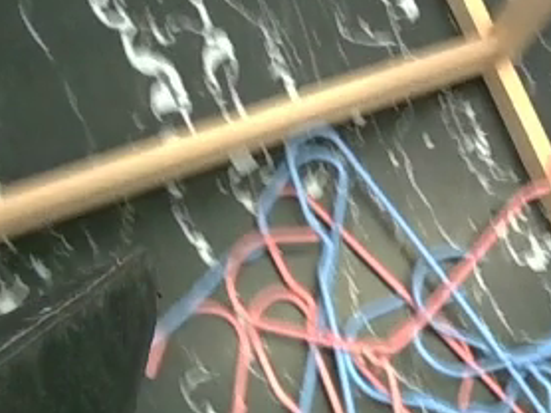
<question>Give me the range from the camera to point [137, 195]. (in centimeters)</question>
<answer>48.3</answer>
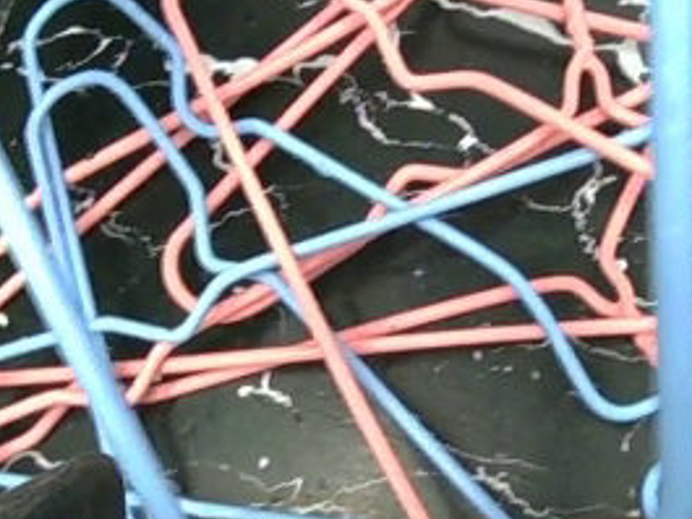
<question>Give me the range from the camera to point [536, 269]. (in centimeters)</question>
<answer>28.0</answer>
